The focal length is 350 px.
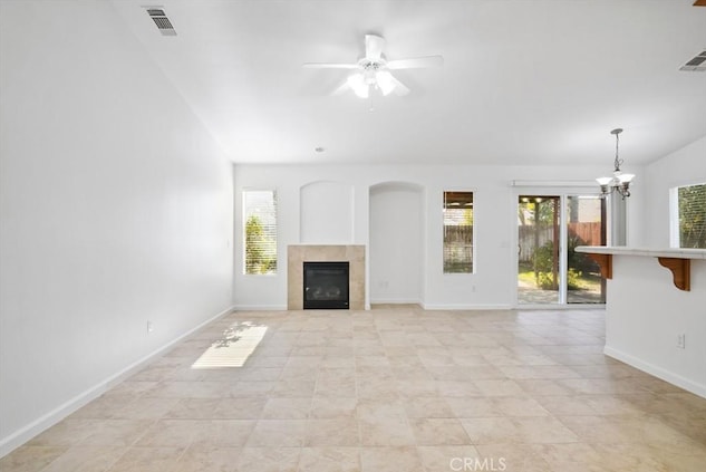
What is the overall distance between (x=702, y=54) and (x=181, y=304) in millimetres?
6124

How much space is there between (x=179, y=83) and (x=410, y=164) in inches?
150

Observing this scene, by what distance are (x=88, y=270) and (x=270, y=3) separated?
258 cm

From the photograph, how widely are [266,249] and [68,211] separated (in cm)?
387

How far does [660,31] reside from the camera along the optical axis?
323 centimetres

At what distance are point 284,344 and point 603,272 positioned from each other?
3.61m

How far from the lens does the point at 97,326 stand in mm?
2791

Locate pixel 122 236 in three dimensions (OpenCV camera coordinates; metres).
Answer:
(-2.02, 0.00, 3.10)

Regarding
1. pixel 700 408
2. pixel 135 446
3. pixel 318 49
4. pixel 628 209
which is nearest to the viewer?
pixel 135 446

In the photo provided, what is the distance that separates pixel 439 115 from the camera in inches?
185

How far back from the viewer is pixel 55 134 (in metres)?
2.40

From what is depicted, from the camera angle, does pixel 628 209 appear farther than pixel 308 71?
Yes

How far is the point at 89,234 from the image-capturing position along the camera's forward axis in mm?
2715

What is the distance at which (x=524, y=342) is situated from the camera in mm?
4283

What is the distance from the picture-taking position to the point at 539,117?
4.71 m

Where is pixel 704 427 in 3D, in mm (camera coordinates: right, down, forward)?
(2311, 1262, 2311)

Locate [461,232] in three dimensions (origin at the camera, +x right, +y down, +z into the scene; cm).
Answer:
(196, -6, 638)

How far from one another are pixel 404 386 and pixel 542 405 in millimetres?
1032

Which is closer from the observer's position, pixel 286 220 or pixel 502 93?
pixel 502 93

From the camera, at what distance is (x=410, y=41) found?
10.8ft

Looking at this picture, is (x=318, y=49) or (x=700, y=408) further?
(x=318, y=49)

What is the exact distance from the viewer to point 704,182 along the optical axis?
5.36 metres

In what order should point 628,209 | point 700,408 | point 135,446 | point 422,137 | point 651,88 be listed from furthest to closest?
point 628,209 > point 422,137 > point 651,88 > point 700,408 > point 135,446
